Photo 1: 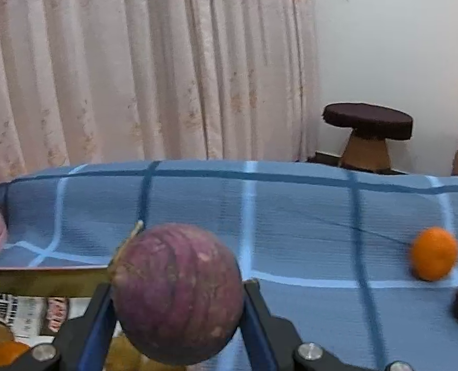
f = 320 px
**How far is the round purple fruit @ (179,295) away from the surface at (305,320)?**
About 15.8 cm, straight-line.

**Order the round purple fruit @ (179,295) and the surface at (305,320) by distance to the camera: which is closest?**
The round purple fruit @ (179,295) is closest.

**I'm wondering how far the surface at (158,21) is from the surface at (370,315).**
Around 131.3 cm.

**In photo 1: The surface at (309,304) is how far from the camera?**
Approximately 22.9 cm.

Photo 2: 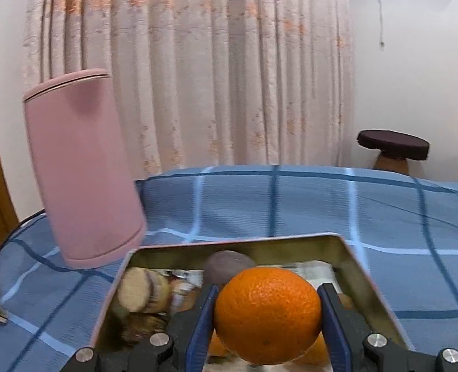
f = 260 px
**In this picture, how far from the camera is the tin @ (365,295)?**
16.8 cm.

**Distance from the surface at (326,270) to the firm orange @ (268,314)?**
About 17.6 cm.

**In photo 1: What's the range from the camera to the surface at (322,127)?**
Looks like 250.8 cm.

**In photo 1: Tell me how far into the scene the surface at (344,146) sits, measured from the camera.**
That's 246.8 cm.

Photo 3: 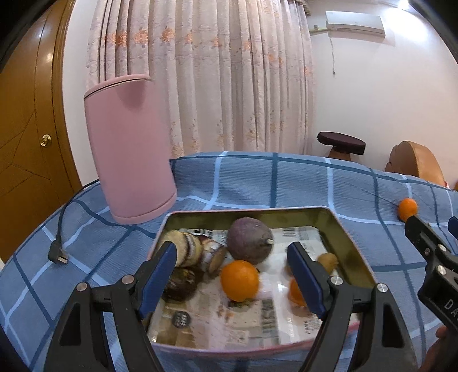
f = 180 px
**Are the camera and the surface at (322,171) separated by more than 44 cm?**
No

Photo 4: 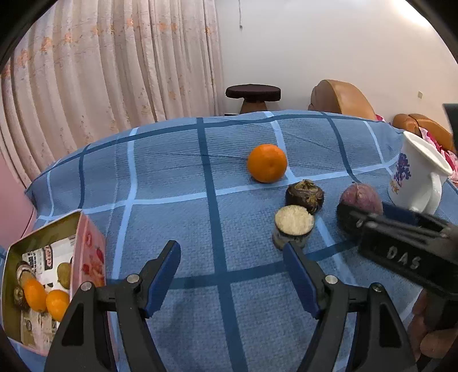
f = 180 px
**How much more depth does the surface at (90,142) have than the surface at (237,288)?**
64.9 cm behind.

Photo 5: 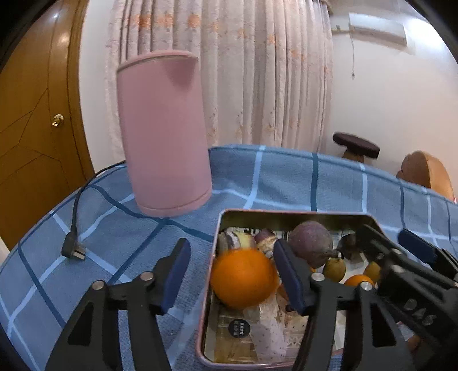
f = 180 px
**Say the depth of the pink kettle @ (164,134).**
It's 19.4 cm away.

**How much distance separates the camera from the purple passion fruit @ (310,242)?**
Estimated at 14.7 cm.

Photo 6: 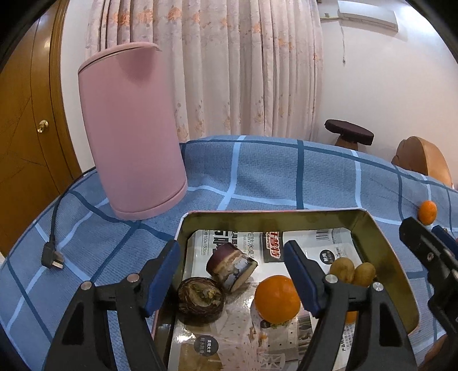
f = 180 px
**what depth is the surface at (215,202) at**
That's 24.7 cm.

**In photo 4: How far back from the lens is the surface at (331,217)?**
About 17.0 cm.

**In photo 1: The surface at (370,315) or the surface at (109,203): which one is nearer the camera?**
The surface at (370,315).

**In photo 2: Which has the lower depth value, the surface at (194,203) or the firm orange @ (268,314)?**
The firm orange @ (268,314) is closer to the camera.

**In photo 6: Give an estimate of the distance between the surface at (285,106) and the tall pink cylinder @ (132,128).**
My estimate is 161.9 cm.

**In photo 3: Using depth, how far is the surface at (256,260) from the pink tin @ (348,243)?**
9.9 cm

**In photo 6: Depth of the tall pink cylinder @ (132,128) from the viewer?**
Its depth is about 16.5 cm.

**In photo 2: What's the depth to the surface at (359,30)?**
Roughly 199.0 cm.

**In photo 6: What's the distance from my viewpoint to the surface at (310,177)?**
Depth: 25.3 cm.

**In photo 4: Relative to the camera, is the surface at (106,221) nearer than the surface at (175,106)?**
Yes

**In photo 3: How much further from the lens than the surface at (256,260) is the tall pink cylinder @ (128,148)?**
Close to 4.7 cm.

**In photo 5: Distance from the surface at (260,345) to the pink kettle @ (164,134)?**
24.3 cm or so.

